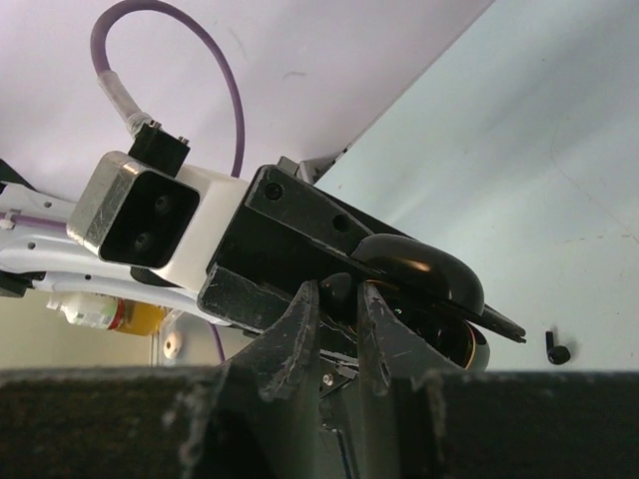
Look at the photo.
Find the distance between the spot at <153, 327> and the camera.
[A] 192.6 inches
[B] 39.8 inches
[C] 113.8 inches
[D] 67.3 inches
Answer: B
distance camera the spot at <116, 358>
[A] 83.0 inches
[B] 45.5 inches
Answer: B
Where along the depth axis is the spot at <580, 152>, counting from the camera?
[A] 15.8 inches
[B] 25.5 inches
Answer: A
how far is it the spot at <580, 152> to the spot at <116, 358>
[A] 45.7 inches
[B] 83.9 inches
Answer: A
